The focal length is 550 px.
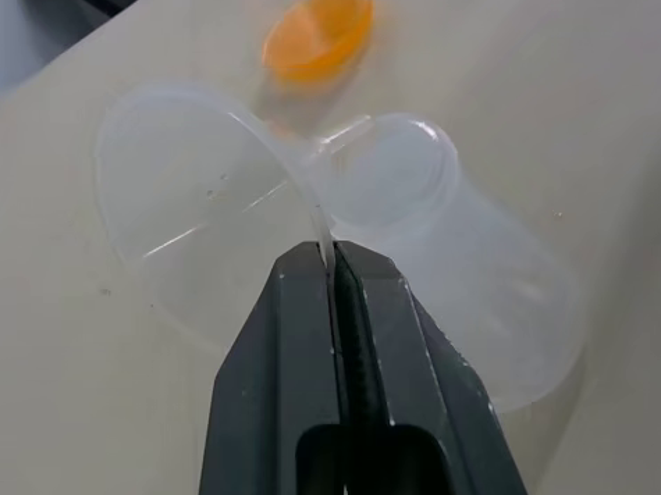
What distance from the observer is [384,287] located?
0.245ft

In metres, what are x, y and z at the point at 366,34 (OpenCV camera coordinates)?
(0.028, -0.165, 0.418)

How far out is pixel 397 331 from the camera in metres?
0.068

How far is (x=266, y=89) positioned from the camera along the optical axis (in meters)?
0.432

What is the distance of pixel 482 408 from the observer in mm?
64

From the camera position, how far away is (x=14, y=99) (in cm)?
79.5

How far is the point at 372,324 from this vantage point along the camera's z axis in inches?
2.67

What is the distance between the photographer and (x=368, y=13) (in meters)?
0.390

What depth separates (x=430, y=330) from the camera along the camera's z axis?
7.1 centimetres

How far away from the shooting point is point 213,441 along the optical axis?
6.0cm
